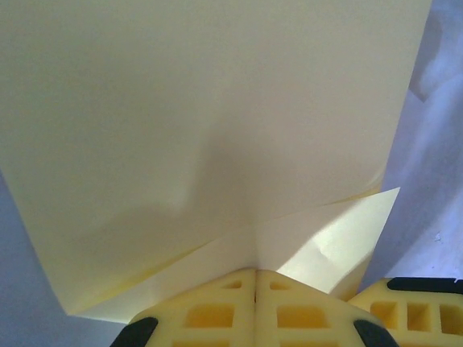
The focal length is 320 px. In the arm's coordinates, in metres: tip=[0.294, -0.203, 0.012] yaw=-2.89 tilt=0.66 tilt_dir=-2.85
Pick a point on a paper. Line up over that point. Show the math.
Paper: at (183, 110)
Spot straight below the gripper: (252, 283)
Error right in the picture ≈ -0.017 m
Error up in the picture ≈ 0.055 m
Picture right, in the arm's axes = (cos(yaw), sin(yaw)) = (cos(-2.89), sin(-2.89)) = (-0.969, -0.249)
Picture up, in the arm's axes = (-sin(yaw), cos(yaw)) = (0.249, -0.969)
Move = error right * picture right + error up * picture up = -0.017 * (-0.969, -0.249) + 0.055 * (0.249, -0.969) = (0.030, -0.049) m
Target = tip + move = (0.294, -0.203) + (0.030, -0.049) = (0.324, -0.252) m
Distance to move = sqrt(0.030^2 + (-0.049)^2) = 0.057 m
Lined up to begin with (within 0.02 m)? 0.057 >= 0.02, so no
